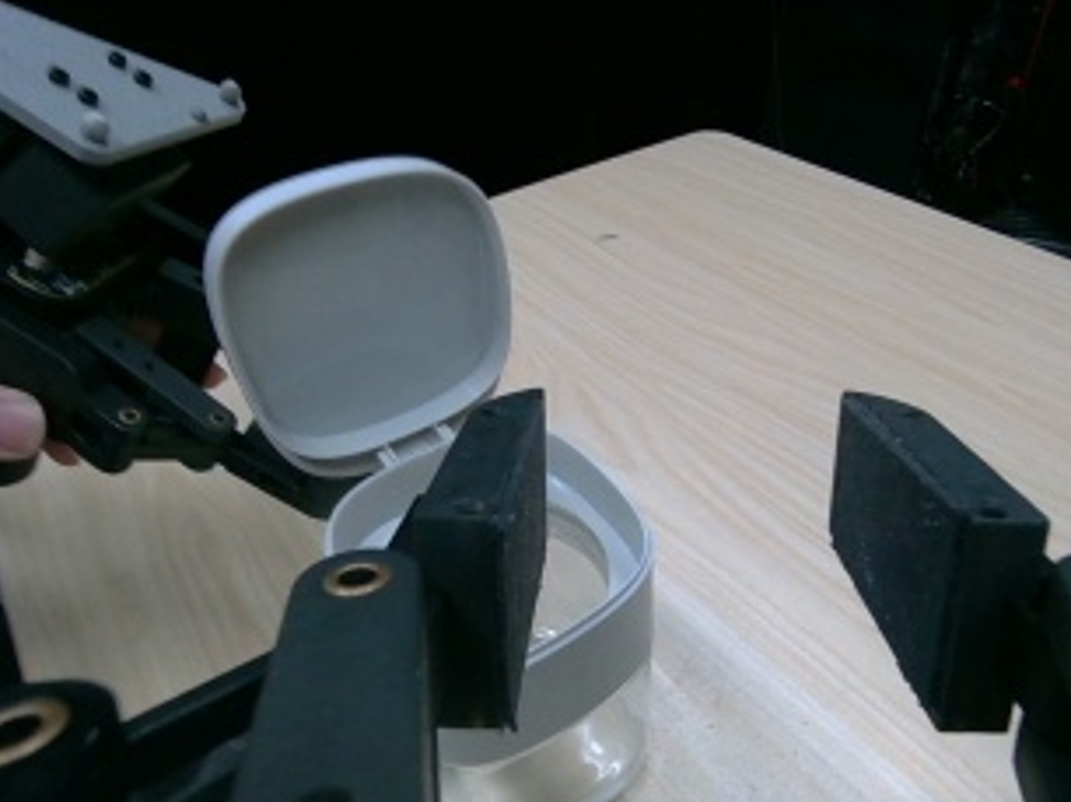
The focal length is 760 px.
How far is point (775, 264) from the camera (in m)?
0.505
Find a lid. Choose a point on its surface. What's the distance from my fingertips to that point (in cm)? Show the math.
Where the fingertips would meet: pixel (685, 446), depth ≈ 11.2 cm
Lid: pixel (355, 264), depth ≈ 19.6 cm
Ahead = object depth - fingertip depth = 19.6 - 11.2 = 8.4 cm
Right of the fingertips ≈ -7.9 cm
Down from the fingertips ≈ -4.2 cm
Straight-line distance = sqrt(ahead^2 + right^2 + down^2) = sqrt(8.4^2 + (-7.9)^2 + (-4.2)^2) = 12.3 cm
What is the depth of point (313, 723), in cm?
5.2
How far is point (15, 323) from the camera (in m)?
0.192
